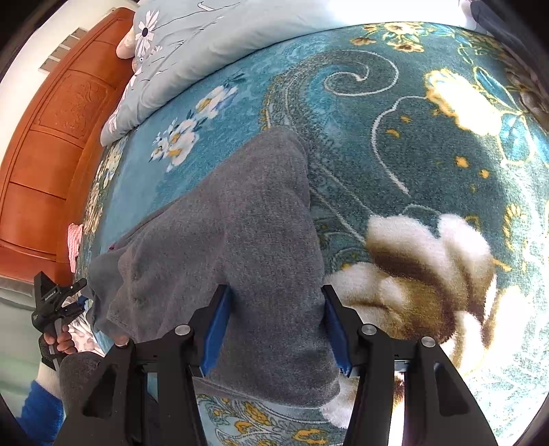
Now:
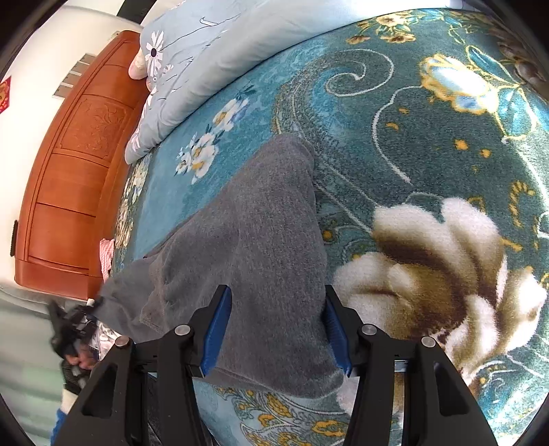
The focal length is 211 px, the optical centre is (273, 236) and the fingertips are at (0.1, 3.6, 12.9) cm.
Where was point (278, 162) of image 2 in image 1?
[275, 158]
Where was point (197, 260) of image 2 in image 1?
[169, 257]
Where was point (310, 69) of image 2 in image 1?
[308, 63]
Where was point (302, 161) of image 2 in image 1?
[301, 160]
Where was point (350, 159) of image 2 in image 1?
[345, 161]
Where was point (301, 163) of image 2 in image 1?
[300, 162]
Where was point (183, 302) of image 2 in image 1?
[152, 301]
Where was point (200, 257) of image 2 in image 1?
[173, 254]
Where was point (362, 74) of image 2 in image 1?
[364, 76]
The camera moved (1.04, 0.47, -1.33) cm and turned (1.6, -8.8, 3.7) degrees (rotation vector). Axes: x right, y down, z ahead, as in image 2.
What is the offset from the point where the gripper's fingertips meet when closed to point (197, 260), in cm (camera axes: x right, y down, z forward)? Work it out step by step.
In image 1: (169, 257)
Lens distortion: too large to triangulate
Depth by eye ≈ 16.6 cm
Right of the camera ≈ -6.4 cm
Down from the camera ≈ 2.0 cm
Offset = (right, down, depth) - fingertips = (-6.4, 2.0, 16.6) - (0.1, 3.6, 12.9) = (-6.5, -1.6, 3.7) cm
Between the fingers? no
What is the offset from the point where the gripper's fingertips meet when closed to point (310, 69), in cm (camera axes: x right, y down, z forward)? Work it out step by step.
In image 1: (308, 63)
Lens distortion: too large to triangulate
Depth by eye ≈ 19.3 cm
Right of the camera ≈ 4.4 cm
Down from the camera ≈ -20.3 cm
Offset = (right, down, depth) - fingertips = (4.4, -20.3, 19.3) - (0.1, 3.6, 12.9) = (4.3, -23.9, 6.4) cm
Between the fingers? no
